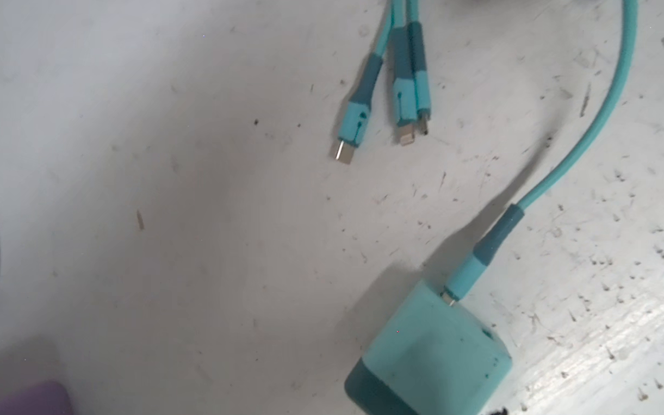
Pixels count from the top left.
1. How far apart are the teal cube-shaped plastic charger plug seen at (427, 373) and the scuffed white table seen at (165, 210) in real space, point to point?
13.1 centimetres
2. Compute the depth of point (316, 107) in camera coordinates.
15.6 centimetres
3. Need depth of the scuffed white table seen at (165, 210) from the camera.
17.8 centimetres
